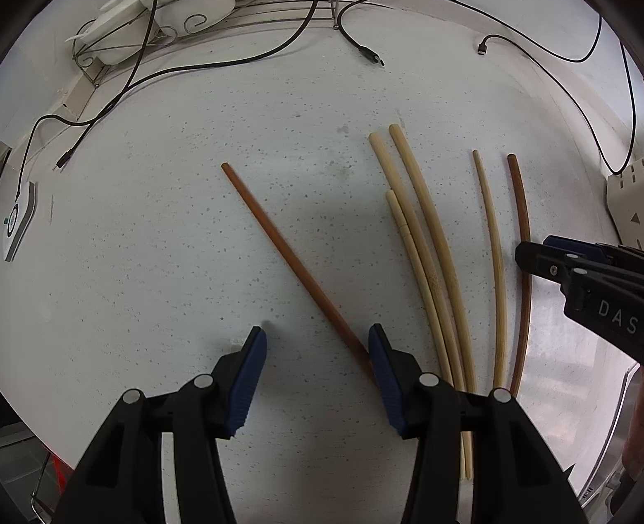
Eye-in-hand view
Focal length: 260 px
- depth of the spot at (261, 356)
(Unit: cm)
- 10.6 centimetres
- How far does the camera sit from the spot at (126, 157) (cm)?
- 14.6 centimetres
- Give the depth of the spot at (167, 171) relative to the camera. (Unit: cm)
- 14.3 centimetres
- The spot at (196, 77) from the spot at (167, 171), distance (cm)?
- 10.1 centimetres
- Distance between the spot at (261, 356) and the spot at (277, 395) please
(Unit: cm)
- 3.3 centimetres
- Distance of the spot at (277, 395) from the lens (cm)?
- 12.1 centimetres
